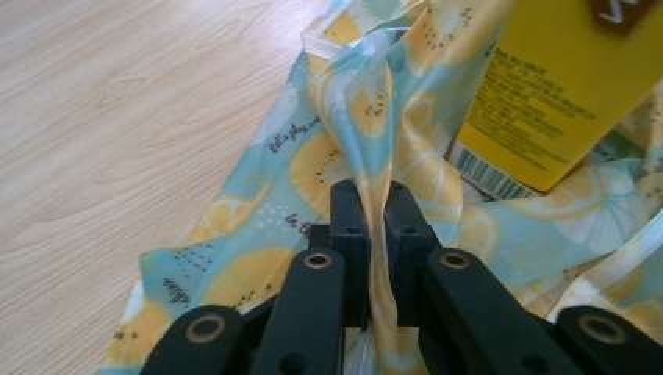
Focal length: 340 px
1. I need to know: is the spot at pixel (352, 205) nearer the camera than the bag at (368, 117) is? (Y/N)
Y
2. From where this photo was taken, how far away is the carton at (565, 86)?
Estimated at 9.5 centimetres.
3. For the spot at pixel (421, 153) and the spot at pixel (135, 35), which is farther from the camera?
The spot at pixel (135, 35), by depth.
4. From where the camera stands, is the spot at pixel (476, 42) or the spot at pixel (52, 182) closer?
The spot at pixel (476, 42), I think.
5. hey which is further back, the spot at pixel (99, 255) or the spot at pixel (630, 132)
The spot at pixel (99, 255) is further away.
